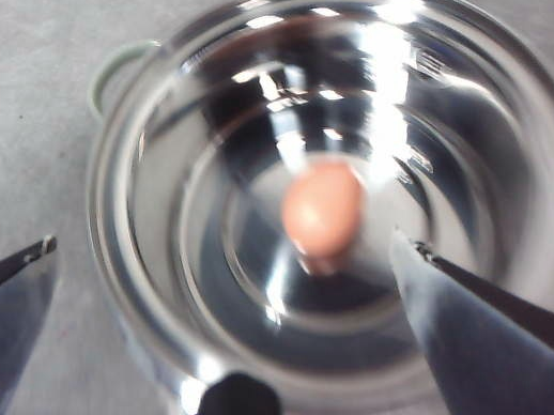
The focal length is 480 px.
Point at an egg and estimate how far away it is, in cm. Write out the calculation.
Location: (322, 208)
Opposite edges: (322, 160), (322, 258)
Apparent size = 258 − 160 = 98 px
Actual size ≈ 5.7 cm
Distance from the camera = focal length × actual size ÷ apparent size = 480 × 5.7 ÷ 98 = 27.9 cm
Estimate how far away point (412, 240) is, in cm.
30.7
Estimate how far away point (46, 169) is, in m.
0.435
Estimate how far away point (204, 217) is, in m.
0.324
